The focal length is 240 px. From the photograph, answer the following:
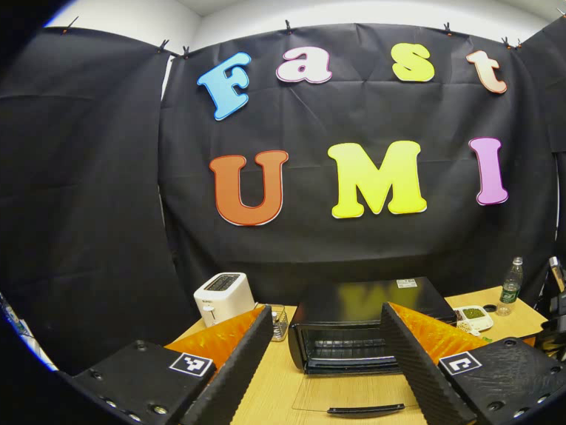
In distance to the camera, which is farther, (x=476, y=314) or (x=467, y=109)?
(x=467, y=109)

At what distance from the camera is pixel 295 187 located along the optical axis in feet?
2.559

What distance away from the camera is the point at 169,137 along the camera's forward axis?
2.813 ft

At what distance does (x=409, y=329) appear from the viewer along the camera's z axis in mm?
93

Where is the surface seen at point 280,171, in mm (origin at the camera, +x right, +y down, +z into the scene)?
(-10, -157, 791)

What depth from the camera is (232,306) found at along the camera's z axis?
59.2 centimetres

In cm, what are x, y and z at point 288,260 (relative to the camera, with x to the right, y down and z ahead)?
(1.7, 18.4, 79.0)

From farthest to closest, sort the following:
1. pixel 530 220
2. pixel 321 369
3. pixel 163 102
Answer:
1. pixel 163 102
2. pixel 530 220
3. pixel 321 369

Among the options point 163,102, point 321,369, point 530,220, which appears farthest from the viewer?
point 163,102

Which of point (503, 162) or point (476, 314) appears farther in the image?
point (503, 162)

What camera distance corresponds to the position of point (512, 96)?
49.3 cm

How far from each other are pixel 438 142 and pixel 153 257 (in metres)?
1.157

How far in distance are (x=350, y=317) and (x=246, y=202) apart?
571 millimetres

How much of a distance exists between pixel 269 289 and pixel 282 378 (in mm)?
429

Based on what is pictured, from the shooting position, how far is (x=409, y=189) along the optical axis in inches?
27.00

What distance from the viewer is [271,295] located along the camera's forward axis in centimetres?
82.3

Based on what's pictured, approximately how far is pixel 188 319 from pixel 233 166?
768mm

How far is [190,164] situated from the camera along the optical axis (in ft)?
2.832

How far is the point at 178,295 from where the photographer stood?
88.3 cm

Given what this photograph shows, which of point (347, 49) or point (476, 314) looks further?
point (347, 49)

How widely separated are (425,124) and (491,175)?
329 millimetres

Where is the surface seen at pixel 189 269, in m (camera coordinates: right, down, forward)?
(-0.410, 0.275, 0.936)

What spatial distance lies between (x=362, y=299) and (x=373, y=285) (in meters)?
0.074
